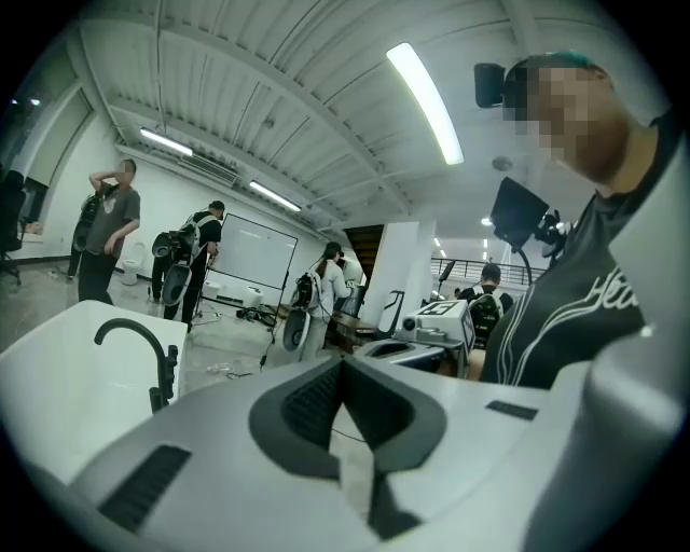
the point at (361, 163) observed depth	1.69 metres
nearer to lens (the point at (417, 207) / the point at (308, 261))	the point at (417, 207)
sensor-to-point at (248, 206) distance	3.31 metres
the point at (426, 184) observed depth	1.92 metres
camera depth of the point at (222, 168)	2.19 metres
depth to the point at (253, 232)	2.11 metres
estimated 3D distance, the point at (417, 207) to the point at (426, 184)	0.46 metres
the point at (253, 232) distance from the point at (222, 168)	1.56 metres
